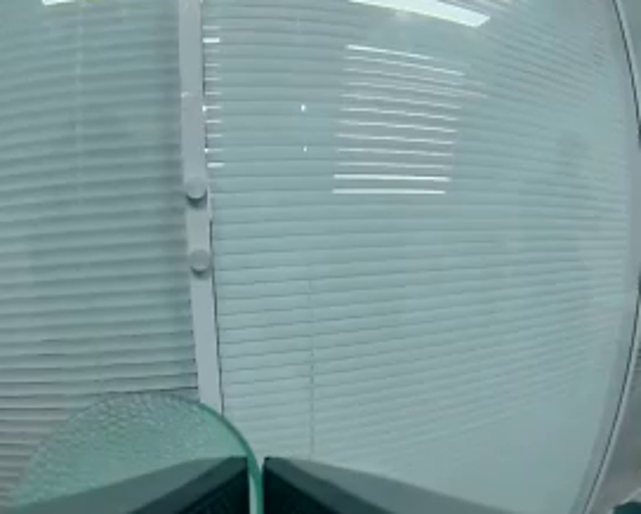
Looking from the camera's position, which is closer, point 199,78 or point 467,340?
point 199,78

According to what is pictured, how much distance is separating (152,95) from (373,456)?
662 millimetres

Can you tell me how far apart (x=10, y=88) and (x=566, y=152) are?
0.921 m

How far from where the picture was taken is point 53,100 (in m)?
0.376

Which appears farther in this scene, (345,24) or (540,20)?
(540,20)

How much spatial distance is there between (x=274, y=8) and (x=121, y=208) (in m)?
0.354

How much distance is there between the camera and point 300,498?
0.261 feet

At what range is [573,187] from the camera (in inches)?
25.11

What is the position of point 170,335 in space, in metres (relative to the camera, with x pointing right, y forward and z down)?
(-0.206, 0.457, 0.110)

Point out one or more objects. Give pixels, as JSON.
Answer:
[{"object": "thin green cup wall", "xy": [130, 449]}]

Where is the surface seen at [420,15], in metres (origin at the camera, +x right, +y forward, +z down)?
(0.168, 0.515, -0.381)

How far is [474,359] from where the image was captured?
2.008 feet

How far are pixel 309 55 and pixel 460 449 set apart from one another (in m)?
0.726

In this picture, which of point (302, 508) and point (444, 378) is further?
point (444, 378)

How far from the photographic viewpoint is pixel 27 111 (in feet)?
1.198

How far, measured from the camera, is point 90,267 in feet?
1.364

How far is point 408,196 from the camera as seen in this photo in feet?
1.769

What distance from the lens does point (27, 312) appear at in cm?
38.9
